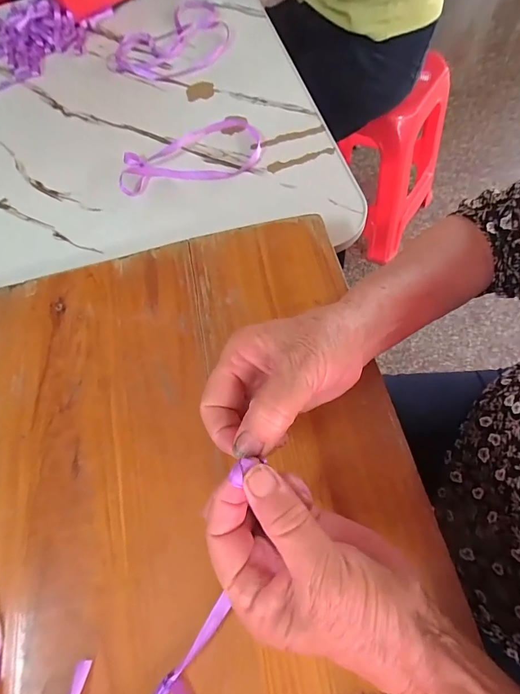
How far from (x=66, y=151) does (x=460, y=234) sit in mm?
555

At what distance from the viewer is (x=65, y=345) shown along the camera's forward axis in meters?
0.360

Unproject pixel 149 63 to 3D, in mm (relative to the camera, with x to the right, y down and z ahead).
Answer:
(-184, -471, 630)

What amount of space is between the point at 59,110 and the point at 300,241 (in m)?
0.500

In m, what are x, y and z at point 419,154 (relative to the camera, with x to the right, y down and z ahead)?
(0.478, -0.574, 1.106)

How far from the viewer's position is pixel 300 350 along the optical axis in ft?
0.667

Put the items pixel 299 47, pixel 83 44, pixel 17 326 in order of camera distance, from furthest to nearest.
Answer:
pixel 299 47, pixel 83 44, pixel 17 326

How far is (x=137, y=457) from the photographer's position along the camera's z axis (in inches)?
12.02

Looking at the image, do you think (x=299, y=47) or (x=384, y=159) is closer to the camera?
(x=299, y=47)

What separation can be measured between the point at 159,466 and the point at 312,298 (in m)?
0.198

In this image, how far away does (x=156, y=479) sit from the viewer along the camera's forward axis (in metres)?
0.298

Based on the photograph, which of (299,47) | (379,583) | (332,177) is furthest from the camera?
(299,47)

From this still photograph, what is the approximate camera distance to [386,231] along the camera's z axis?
116.5cm

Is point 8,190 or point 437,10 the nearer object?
point 8,190

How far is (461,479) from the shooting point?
353mm

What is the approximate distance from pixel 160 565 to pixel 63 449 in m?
0.126

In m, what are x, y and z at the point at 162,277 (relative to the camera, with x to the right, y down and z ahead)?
(-0.098, -0.069, 0.378)

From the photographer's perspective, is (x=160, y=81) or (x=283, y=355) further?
(x=160, y=81)

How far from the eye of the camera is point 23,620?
10.54 inches

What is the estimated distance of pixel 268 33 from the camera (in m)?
0.620

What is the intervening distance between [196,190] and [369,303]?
1.098ft

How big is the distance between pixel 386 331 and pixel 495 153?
1569 millimetres

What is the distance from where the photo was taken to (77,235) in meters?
0.484
